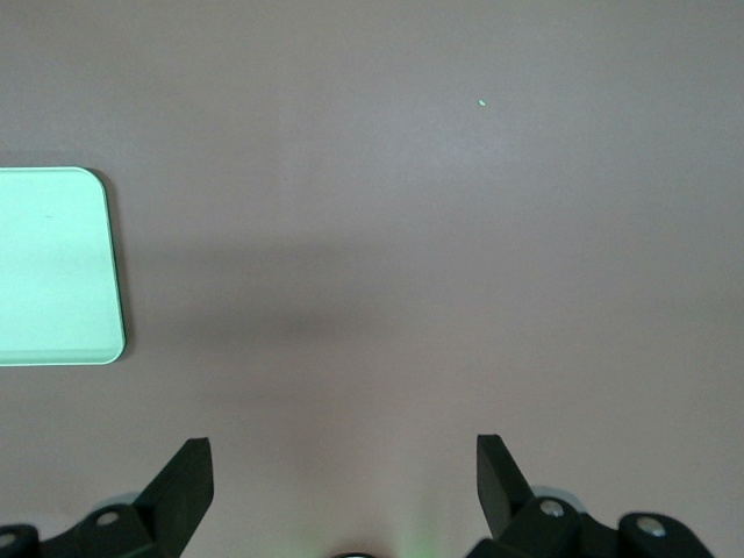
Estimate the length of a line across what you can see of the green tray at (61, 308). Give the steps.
True span ≈ 27.1 cm
Opposite edges: (62, 167), (62, 364)
Span in pixels = 364 - 167 = 197 px
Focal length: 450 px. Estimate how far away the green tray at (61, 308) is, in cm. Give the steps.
Distance from the camera = focal length × true span / span in pixels = 450 × 27.1 / 197 = 61.9 cm
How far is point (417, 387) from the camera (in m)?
0.638
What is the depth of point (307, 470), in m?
0.667
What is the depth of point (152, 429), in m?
0.654
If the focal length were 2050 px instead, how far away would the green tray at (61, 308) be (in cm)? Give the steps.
Distance from the camera = focal length × true span / span in pixels = 2050 × 27.1 / 197 = 282.0 cm
